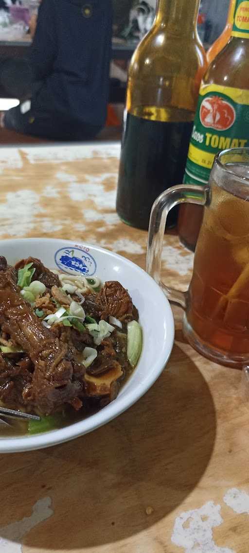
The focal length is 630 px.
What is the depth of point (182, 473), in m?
0.341
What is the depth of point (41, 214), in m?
0.573
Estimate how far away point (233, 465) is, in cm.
34.9
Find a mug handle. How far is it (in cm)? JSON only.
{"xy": [159, 231], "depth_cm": 42.3}
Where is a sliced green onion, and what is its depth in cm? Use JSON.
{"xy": [133, 342], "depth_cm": 38.7}
